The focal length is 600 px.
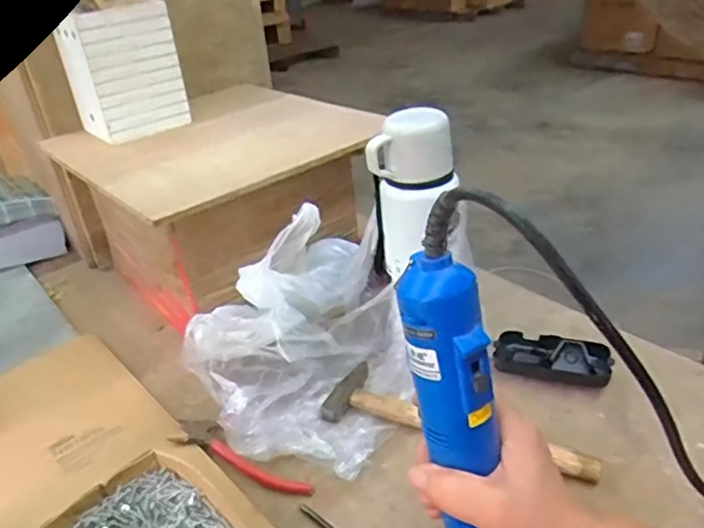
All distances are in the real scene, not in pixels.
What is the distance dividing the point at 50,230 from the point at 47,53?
0.281m

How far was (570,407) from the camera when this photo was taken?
57.3 centimetres

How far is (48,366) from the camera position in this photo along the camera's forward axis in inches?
26.05

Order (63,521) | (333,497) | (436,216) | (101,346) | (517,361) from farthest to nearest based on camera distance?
(101,346) > (517,361) > (333,497) > (63,521) > (436,216)

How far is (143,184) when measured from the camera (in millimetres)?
587

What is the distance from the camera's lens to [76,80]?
2.382 ft

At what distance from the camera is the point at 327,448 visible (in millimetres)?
539

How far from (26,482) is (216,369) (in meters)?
0.188

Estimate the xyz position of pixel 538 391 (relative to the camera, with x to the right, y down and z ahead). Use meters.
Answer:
(0.183, 0.125, 0.591)

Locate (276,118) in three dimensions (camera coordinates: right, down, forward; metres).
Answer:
(-0.090, -0.174, 0.725)

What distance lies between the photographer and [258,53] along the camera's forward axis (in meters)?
0.886

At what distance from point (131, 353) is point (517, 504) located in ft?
1.677

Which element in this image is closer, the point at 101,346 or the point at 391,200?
the point at 391,200

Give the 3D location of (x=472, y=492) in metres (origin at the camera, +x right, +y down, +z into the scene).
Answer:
(0.060, 0.115, 0.303)

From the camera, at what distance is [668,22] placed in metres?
1.029

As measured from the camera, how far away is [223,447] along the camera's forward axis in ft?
1.782

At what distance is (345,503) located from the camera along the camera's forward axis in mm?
500

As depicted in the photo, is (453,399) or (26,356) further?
(26,356)

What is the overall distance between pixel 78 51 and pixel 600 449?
26.52 inches

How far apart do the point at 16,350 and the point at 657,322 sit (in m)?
1.588

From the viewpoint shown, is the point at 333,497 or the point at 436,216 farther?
the point at 333,497

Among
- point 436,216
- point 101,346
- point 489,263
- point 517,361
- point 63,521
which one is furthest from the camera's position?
point 489,263

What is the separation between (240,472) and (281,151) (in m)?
0.328
